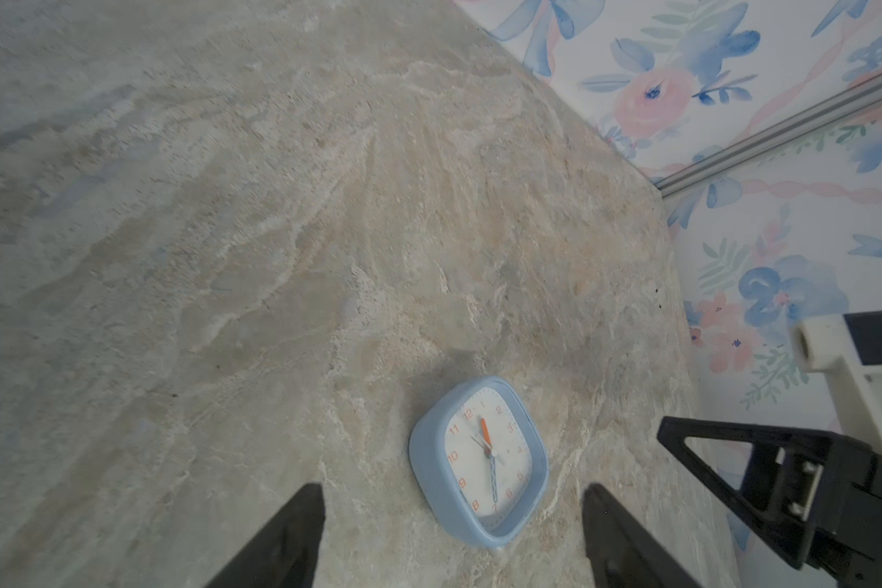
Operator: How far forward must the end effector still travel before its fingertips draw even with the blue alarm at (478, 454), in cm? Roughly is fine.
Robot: 11 centimeters more.
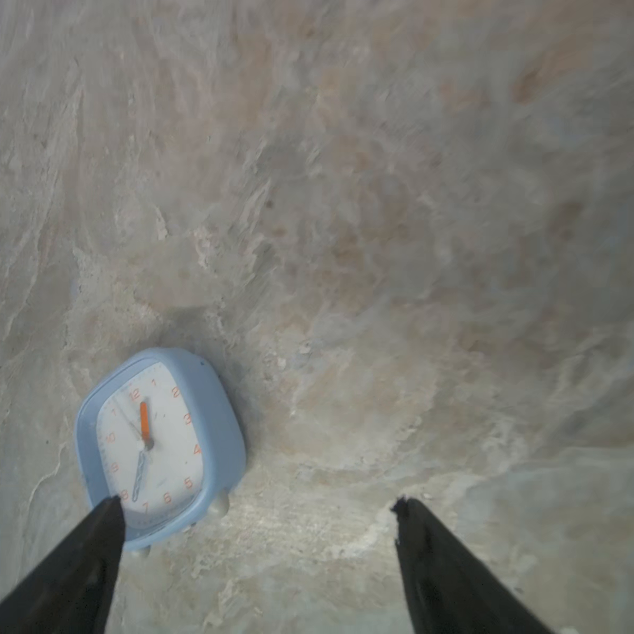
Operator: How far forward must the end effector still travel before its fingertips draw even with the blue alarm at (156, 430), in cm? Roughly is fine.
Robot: 9 centimeters more.
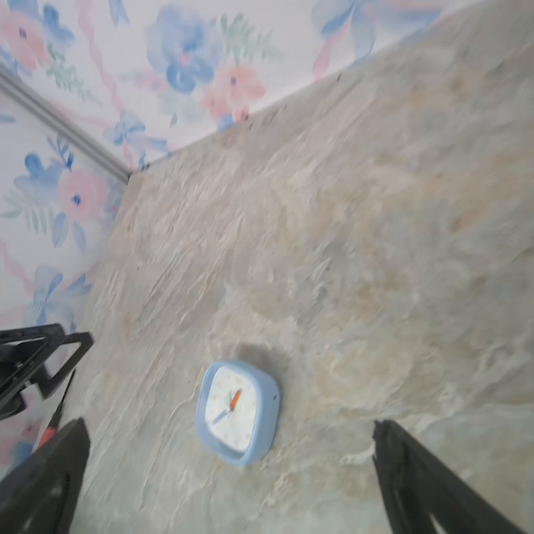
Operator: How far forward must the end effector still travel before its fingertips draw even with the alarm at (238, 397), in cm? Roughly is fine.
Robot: 18 centimeters more.
